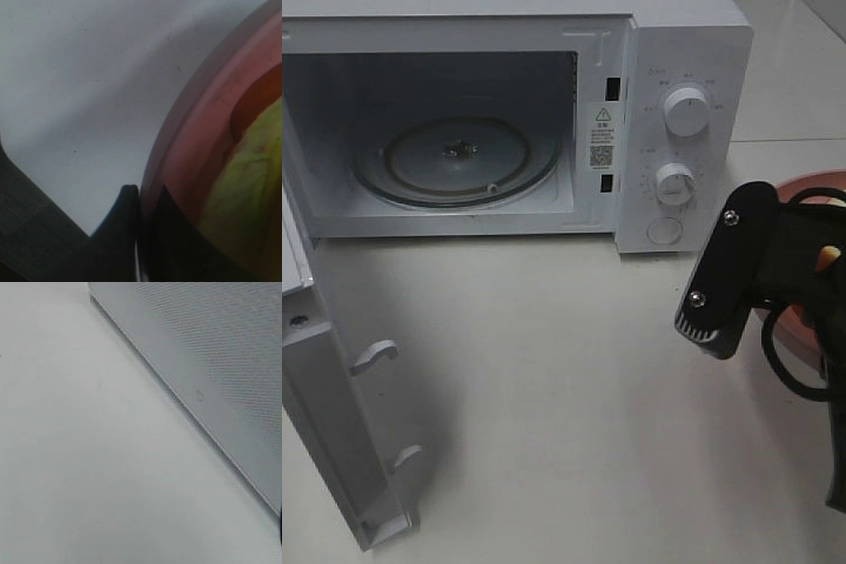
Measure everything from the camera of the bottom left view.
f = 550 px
<question>what depth is the white dotted panel at [251, 329] at
Give it in cm.</question>
<answer>35.4 centimeters</answer>
<question>In this picture, how far from the camera is pixel [49, 477]? Give it in cm.</question>
<answer>41.1 centimeters</answer>
<question>For pixel [153, 364] and pixel [156, 551], how much farther from the camera is the first? Give it in cm.</question>
<answer>9.9 centimeters</answer>
<question>dist pixel [44, 539] to pixel [156, 551]? Give it in cm.</question>
<answer>7.6 centimeters</answer>
<question>Distance between the white dotted panel at [251, 329] and pixel [182, 487] please
Give it in cm.</question>
<answer>13.2 centimeters</answer>
